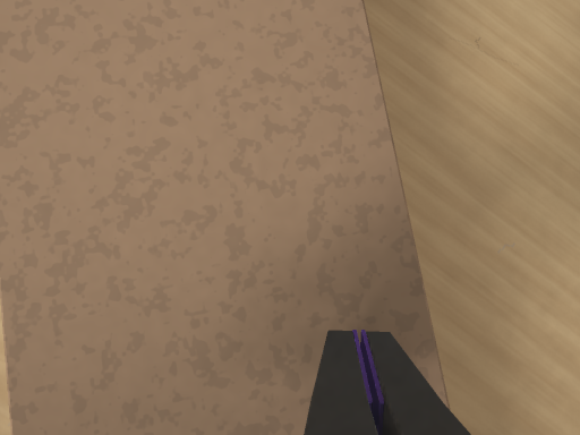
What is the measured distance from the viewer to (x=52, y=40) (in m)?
0.085

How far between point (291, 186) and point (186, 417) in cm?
5.4

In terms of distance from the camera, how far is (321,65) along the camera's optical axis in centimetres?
9.1

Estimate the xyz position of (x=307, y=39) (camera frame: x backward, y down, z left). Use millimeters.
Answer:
(-92, -43, -4)

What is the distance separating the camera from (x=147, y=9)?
0.290ft

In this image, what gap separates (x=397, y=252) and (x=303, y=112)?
0.039m

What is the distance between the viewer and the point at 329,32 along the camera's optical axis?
93mm

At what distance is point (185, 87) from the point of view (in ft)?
0.285

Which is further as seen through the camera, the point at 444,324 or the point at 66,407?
the point at 444,324

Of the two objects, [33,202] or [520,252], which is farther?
[520,252]

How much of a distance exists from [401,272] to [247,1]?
74mm

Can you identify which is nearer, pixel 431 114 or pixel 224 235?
pixel 224 235

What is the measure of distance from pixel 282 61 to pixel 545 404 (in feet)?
0.414

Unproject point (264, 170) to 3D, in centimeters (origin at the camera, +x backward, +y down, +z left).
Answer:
(-8.6, -1.1, 0.6)

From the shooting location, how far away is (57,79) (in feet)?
0.276

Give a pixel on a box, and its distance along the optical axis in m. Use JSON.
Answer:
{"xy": [195, 213], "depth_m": 0.083}

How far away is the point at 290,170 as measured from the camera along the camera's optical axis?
8.7cm

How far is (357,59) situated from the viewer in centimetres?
9.2
